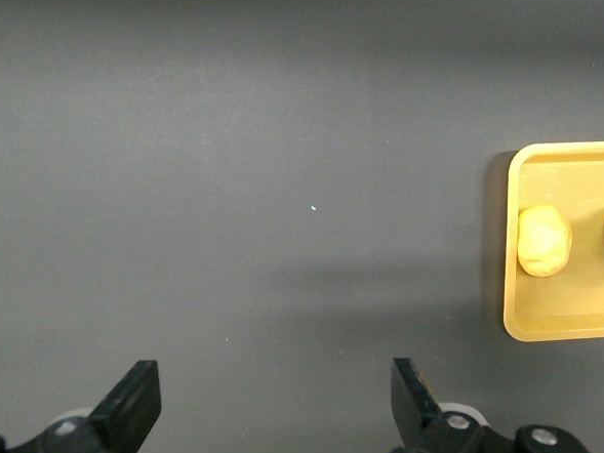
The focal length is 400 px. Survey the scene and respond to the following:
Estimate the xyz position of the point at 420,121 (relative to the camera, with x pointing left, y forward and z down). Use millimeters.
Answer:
(-155, 520, -137)

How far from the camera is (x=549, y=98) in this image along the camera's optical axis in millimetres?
524

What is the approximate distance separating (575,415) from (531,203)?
32.9 cm

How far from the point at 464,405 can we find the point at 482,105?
422mm

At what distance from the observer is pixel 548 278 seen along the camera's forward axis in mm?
547

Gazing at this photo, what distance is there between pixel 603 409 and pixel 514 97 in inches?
18.69

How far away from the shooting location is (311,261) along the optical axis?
1.751ft

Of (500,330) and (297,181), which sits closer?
(297,181)

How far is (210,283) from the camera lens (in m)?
0.531

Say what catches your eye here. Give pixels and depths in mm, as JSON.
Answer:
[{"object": "tray", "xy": [565, 318], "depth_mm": 552}, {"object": "potato", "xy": [542, 240], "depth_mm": 492}]

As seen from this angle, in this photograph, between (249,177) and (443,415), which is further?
(249,177)

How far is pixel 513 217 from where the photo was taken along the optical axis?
50.9cm

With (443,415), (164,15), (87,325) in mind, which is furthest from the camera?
(87,325)

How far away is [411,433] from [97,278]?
1.653ft

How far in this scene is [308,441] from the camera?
0.564 m

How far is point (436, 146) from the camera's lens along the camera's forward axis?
524mm

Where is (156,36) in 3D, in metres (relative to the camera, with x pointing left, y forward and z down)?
(0.180, 0.493, -0.235)

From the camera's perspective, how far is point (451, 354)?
1.831ft
